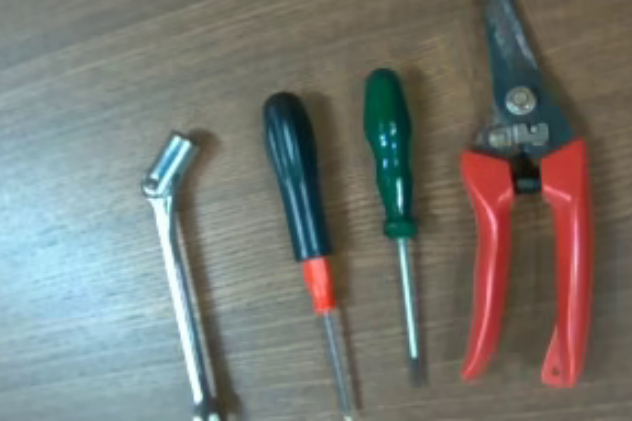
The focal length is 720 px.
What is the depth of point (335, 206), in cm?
33.1
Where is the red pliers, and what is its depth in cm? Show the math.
Pixel: (525, 139)
Edge pixels: (465, 181), (586, 180)
Span in the image = √((586 − 465)² + (181 − 180)²) = 121 px
Physical span ≈ 4.8 cm
Depth = focal length × physical span ÷ span in the image = 720 × 4.8 ÷ 121 = 28.6 cm
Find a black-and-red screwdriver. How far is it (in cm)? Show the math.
Pixel: (291, 146)
Edge pixels: (280, 93), (345, 419)
Span in the image = √((345 − 280)² + (419 − 93)²) = 332 px
Physical span ≈ 15.0 cm
Depth = focal length × physical span ÷ span in the image = 720 × 15.0 ÷ 332 = 32.5 cm
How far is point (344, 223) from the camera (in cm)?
32.8
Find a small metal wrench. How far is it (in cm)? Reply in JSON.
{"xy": [172, 162], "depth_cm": 34.2}
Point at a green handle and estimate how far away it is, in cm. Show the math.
Pixel: (388, 115)
Edge pixels: (385, 69), (392, 238)
Span in the image = √((392 − 385)² + (238 − 69)²) = 169 px
Physical span ≈ 7.4 cm
Depth = focal length × physical span ÷ span in the image = 720 × 7.4 ÷ 169 = 31.5 cm
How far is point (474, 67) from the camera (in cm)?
31.9
